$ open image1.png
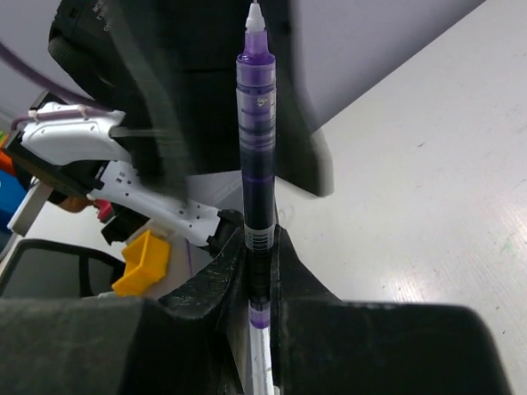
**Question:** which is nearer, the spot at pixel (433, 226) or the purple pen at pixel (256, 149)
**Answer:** The purple pen at pixel (256, 149)

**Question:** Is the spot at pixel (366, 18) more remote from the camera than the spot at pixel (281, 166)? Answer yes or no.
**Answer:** Yes

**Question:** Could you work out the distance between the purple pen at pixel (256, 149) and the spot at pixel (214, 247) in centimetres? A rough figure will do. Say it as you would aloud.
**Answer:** Fifty-one centimetres

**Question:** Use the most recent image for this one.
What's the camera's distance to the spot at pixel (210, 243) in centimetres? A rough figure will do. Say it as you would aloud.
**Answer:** Fifty-eight centimetres

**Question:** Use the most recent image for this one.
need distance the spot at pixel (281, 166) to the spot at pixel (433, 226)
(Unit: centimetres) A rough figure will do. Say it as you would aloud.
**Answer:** Forty-one centimetres

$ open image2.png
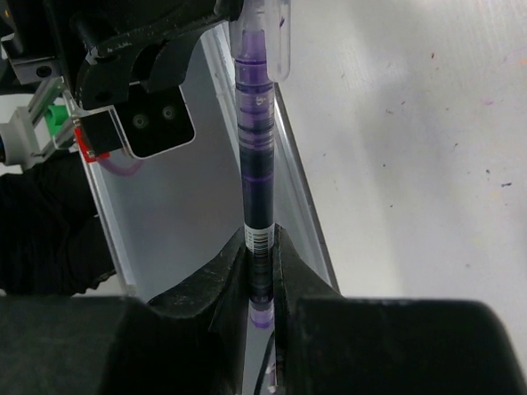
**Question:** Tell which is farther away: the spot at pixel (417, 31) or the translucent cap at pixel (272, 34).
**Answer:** The spot at pixel (417, 31)

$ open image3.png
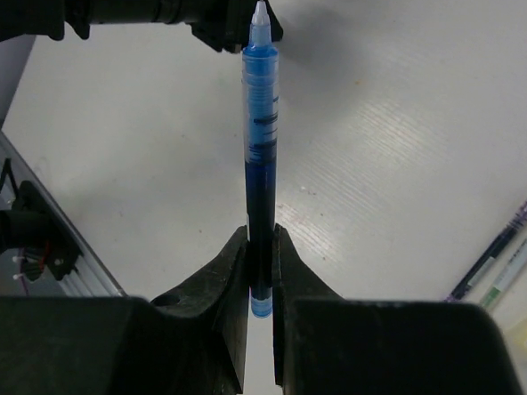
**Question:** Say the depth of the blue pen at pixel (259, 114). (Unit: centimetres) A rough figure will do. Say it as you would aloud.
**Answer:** Nine centimetres

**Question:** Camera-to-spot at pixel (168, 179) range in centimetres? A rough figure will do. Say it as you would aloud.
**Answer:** Forty-seven centimetres

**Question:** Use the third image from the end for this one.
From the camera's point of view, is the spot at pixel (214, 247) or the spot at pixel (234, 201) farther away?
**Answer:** The spot at pixel (234, 201)

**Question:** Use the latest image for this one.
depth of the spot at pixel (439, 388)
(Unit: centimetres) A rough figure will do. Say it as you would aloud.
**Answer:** Three centimetres

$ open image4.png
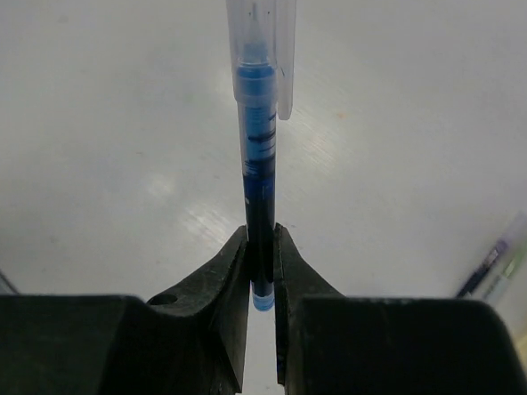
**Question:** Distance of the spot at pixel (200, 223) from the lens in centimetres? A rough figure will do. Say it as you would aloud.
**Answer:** Thirty-eight centimetres

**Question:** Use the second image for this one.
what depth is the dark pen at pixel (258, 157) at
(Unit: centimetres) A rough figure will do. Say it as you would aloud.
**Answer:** Ten centimetres

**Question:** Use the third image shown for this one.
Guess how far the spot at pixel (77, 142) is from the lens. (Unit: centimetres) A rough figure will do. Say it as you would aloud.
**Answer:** Fifty-eight centimetres

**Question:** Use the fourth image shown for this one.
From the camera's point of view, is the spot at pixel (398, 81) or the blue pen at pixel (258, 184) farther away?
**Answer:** The spot at pixel (398, 81)

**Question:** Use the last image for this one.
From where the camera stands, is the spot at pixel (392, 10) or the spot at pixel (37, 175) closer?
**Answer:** The spot at pixel (392, 10)

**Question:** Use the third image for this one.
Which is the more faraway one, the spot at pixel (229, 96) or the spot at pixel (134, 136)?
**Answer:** The spot at pixel (134, 136)

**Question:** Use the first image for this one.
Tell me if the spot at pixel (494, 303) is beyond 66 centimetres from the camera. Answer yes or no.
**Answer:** No

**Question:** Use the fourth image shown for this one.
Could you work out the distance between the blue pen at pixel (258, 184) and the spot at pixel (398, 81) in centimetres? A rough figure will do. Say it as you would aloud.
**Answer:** Twenty-eight centimetres

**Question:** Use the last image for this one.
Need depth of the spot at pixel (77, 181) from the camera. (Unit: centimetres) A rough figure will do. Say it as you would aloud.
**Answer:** Forty-three centimetres

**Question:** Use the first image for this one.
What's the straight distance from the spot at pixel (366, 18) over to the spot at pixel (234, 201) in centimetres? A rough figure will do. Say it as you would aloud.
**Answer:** Fifty-one centimetres

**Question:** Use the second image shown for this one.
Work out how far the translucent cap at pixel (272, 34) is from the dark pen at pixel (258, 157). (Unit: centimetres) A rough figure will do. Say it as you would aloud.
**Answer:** Three centimetres

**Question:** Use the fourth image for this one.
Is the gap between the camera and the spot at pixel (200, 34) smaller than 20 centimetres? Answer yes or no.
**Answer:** No

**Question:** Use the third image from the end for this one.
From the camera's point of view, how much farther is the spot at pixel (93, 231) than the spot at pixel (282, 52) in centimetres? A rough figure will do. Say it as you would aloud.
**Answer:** Eighty-one centimetres

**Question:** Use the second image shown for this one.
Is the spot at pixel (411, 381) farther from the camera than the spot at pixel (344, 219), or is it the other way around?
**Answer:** The spot at pixel (344, 219)

